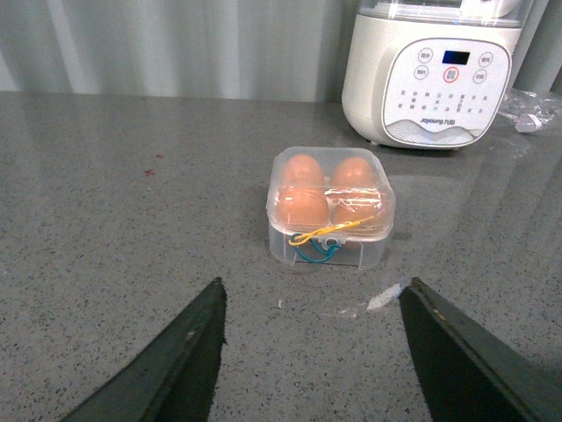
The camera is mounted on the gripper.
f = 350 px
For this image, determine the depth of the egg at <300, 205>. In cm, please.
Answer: 26.0
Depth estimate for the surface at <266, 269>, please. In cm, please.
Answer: 27.3
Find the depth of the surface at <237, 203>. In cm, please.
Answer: 35.7
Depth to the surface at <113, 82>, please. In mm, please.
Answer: 668
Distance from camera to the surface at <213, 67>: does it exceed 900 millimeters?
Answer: No.
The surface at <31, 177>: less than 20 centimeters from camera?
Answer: No.
